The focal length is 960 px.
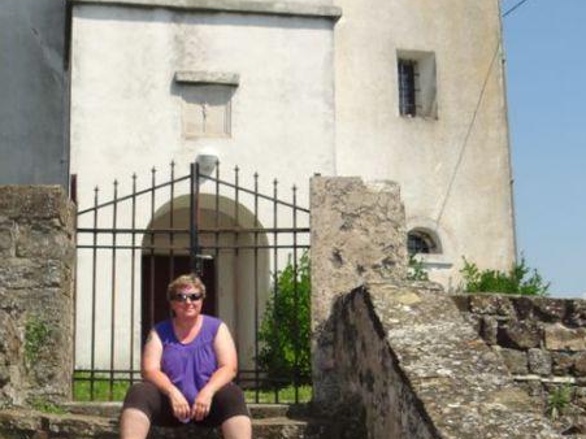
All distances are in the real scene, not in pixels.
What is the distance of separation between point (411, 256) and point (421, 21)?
14.3 feet

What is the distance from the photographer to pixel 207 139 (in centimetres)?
1295

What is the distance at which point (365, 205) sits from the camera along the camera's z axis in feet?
20.6

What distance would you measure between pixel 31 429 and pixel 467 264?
10.2 metres

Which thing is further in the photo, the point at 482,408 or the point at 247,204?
the point at 247,204

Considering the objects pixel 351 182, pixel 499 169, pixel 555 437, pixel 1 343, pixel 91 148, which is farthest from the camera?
pixel 499 169

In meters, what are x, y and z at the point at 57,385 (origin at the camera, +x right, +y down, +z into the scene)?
(-1.50, 1.06, 6.01)

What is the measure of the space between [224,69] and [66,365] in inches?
301

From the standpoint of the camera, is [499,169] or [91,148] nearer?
[91,148]

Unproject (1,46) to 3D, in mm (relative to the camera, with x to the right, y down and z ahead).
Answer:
(-4508, -2696, 14766)

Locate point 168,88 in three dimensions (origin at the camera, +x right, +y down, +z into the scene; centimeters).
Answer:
(-167, -174, 1291)

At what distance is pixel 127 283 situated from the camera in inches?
473

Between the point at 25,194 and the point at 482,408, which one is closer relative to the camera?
the point at 482,408

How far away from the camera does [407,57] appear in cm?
1608

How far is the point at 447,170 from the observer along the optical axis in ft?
50.7

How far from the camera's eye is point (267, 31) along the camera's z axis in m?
13.4

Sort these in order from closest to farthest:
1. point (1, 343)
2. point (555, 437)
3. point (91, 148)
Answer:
point (555, 437) < point (1, 343) < point (91, 148)

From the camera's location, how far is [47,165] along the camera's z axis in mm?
14497

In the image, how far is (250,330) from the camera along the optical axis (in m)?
12.9

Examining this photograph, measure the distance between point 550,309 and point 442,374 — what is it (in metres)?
3.09

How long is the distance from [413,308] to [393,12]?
37.5ft

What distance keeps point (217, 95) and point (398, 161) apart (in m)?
3.47

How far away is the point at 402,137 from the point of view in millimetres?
15355
